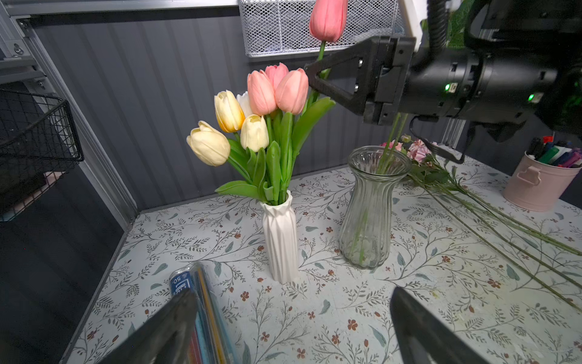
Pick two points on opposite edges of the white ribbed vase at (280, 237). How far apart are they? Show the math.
Physical size ≈ 5.5 cm
Opposite edges: (264, 239), (297, 235)
Apparent size = √((297 - 264)² + (239 - 235)²) = 33 px
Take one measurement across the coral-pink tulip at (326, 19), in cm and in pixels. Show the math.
Physical size ≈ 3.6 cm
Opposite edges: (309, 19), (346, 21)
Apparent size = √((346 - 309)² + (21 - 19)²) = 37 px
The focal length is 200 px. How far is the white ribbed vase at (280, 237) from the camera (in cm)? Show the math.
Distance = focal length · physical size / apparent size = 200 · 5.5 / 33 = 33.3 cm
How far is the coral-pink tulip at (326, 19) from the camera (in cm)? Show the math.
Distance = focal length · physical size / apparent size = 200 · 3.6 / 37 = 19.5 cm
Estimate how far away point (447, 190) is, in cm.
56.5
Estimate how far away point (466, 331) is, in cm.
32.1
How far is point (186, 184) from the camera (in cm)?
62.7
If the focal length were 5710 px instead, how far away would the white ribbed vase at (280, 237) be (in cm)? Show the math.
Distance = focal length · physical size / apparent size = 5710 · 5.5 / 33 = 951.7 cm
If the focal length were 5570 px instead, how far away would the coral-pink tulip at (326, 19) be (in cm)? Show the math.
Distance = focal length · physical size / apparent size = 5570 · 3.6 / 37 = 541.9 cm
